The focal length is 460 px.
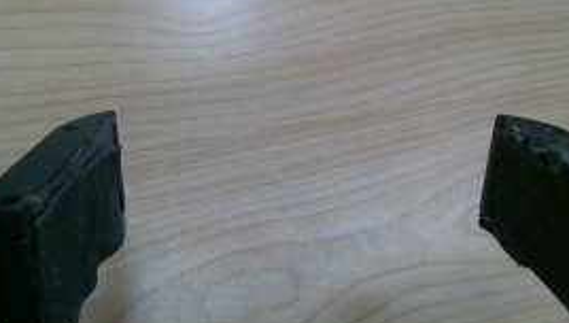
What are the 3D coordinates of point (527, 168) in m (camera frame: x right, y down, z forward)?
(0.044, 0.001, 0.086)

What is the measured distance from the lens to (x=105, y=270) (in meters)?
0.108

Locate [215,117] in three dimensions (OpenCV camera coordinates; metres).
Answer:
(-0.021, -0.013, 0.138)

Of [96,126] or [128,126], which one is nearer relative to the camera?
[96,126]

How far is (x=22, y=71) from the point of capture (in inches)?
5.18

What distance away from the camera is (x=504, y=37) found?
0.192 metres

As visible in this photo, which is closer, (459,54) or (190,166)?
(190,166)

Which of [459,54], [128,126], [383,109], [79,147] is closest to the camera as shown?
[79,147]

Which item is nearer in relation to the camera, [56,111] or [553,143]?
[553,143]

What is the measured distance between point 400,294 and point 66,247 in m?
0.083

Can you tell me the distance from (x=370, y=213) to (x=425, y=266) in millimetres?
20

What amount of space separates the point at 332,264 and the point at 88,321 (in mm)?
60

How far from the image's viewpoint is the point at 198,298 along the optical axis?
0.109 m

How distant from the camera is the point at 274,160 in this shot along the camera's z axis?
13.4 centimetres

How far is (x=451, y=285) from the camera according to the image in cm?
12.6

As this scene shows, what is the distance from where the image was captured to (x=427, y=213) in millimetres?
136

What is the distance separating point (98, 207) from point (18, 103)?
6.4cm

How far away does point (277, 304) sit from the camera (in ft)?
0.369

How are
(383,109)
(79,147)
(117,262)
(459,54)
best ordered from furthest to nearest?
(459,54), (383,109), (117,262), (79,147)

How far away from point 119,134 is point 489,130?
0.120 meters

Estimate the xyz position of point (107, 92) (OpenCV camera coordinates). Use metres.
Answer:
(-0.053, -0.021, 0.134)

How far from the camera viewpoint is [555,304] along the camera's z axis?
0.426ft

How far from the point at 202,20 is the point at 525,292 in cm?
13.0
